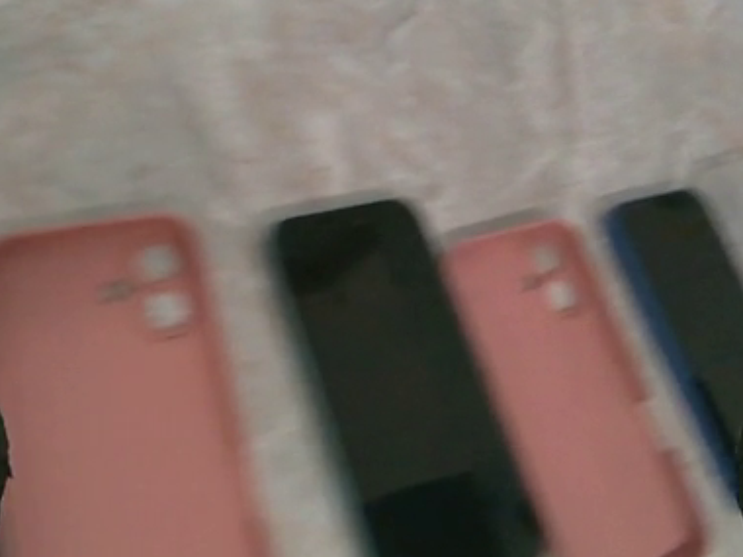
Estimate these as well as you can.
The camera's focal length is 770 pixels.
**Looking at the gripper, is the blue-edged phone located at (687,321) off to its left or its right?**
right

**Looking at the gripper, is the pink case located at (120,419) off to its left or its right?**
left

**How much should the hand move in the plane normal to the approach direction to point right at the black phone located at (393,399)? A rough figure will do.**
right 1 centimetre / down 13 centimetres

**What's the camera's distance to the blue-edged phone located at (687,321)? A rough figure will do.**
35 centimetres

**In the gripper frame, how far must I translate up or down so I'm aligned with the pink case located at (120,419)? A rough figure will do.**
down 11 centimetres

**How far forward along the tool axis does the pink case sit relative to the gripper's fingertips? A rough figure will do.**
11 centimetres

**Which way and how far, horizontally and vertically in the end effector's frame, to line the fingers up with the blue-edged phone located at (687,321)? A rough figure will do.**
right 15 centimetres / down 15 centimetres

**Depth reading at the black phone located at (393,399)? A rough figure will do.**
28 centimetres

